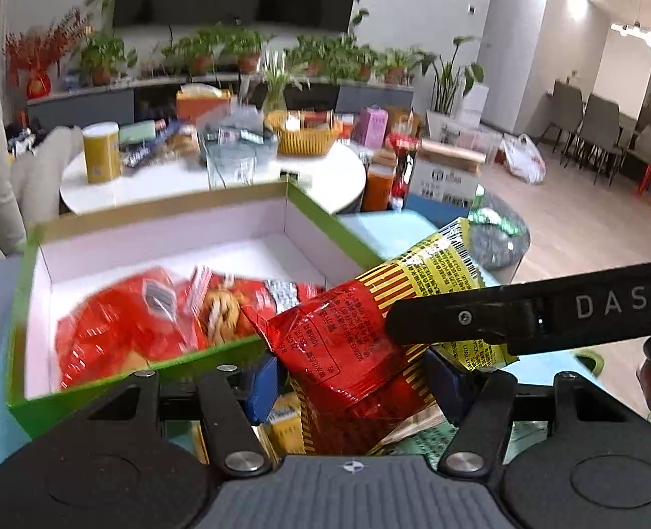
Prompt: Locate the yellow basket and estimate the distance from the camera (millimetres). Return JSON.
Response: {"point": [308, 133], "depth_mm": 888}

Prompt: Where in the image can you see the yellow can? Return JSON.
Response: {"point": [101, 152]}

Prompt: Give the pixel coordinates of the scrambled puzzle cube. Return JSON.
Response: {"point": null}

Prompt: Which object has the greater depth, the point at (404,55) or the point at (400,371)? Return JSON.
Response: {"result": "point at (404,55)"}

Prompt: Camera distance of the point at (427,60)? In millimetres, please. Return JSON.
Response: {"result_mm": 2552}

